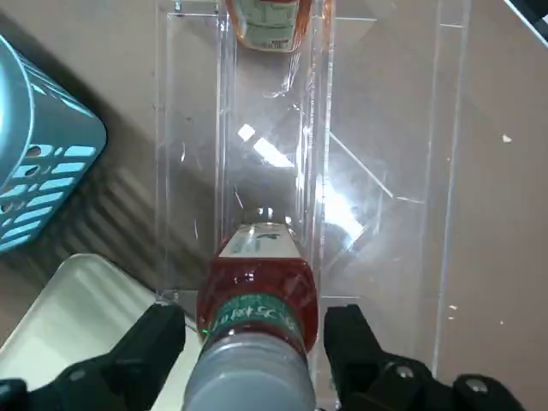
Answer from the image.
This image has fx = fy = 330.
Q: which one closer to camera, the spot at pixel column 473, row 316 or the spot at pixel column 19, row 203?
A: The spot at pixel column 19, row 203.
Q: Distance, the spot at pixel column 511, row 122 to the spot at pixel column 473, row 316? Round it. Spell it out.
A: Twenty-two centimetres.
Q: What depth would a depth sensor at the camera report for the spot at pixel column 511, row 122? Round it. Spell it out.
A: Thirty-six centimetres.
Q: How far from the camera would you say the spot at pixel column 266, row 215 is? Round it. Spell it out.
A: Thirty-six centimetres.
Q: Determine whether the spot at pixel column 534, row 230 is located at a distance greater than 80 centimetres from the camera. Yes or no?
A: No.
